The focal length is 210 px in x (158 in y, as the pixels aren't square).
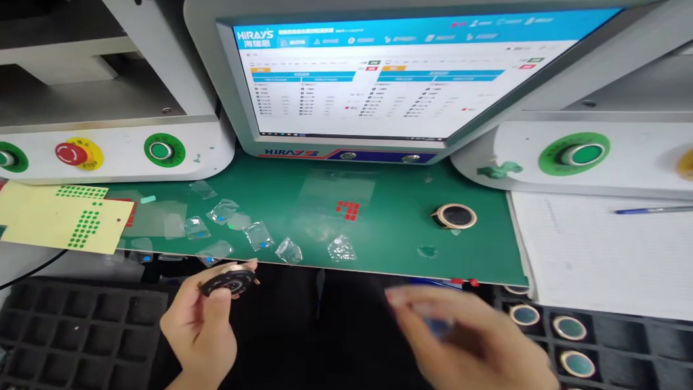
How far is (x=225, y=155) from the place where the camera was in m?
0.284

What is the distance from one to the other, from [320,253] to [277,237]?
0.214 feet

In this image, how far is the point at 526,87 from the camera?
0.233 m

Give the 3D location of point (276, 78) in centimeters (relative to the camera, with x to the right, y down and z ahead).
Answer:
(-6.1, -13.5, 18.6)

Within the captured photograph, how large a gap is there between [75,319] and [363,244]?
547 mm

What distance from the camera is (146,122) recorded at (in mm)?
207

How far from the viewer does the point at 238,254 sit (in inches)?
9.88

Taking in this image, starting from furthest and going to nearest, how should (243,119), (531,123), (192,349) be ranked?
(531,123) → (243,119) → (192,349)

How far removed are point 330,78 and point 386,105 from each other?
0.065 metres

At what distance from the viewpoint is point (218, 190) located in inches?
11.17

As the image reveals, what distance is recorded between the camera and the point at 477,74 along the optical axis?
21.7 centimetres

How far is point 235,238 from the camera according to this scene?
0.259m

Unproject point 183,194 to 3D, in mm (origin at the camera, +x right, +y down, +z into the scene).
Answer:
(-249, -6, 269)

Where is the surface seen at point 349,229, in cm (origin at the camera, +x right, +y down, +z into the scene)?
(0.3, 6.4, 30.6)

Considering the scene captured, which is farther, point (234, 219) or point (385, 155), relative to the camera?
point (385, 155)

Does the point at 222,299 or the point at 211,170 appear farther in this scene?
the point at 211,170

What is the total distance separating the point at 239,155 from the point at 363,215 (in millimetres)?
233

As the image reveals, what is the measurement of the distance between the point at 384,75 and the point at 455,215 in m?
0.237

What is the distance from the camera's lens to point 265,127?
0.821 ft

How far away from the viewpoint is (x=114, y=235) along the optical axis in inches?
8.41

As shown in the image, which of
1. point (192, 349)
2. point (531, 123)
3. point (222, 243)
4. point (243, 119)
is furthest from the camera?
point (531, 123)

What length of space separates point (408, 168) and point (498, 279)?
8.48 inches

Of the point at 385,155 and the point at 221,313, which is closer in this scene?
the point at 221,313
